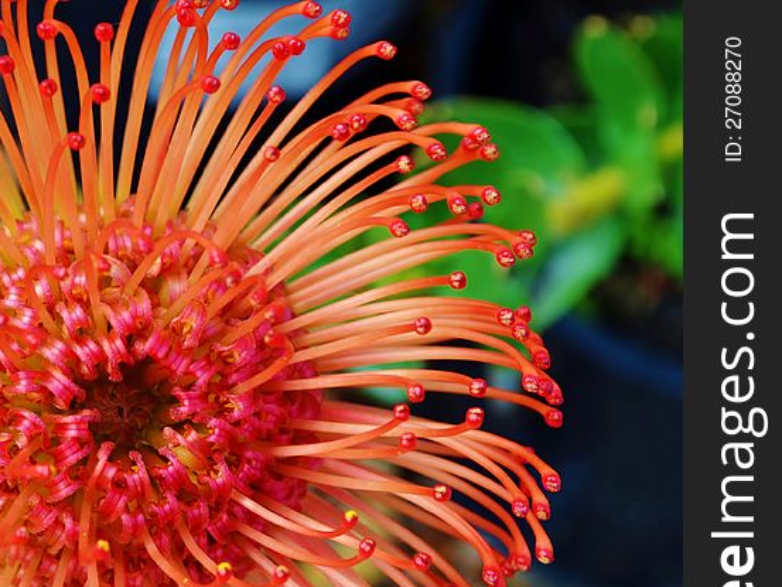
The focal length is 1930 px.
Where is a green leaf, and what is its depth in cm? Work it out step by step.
Pixel: (624, 105)
Opposite edges: (600, 19), (651, 205)
Apparent span = sqrt((651 - 600)^2 + (205 - 19)^2) = 193 px
Actual span ≈ 6.2 cm
Depth = focal length * actual span / apparent span = 1930 * 6.2 / 193 = 62.0 cm
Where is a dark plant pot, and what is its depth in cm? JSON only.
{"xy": [615, 461], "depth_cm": 70.3}
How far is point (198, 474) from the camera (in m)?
0.48
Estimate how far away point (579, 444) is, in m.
0.71
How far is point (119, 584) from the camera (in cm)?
48.3
